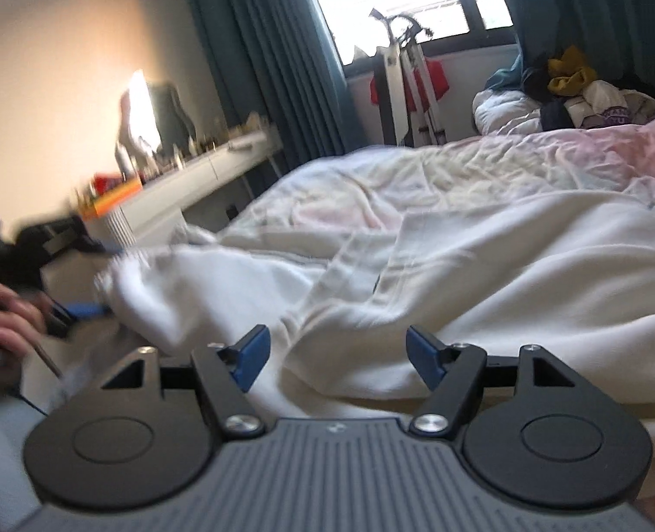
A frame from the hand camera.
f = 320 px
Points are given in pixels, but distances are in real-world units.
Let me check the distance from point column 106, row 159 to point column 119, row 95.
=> 0.41m.
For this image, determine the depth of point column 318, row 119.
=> 1.69m.
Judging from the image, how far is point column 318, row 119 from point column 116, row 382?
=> 1.83m.
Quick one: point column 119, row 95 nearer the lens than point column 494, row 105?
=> No.
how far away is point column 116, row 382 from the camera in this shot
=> 0.07m.
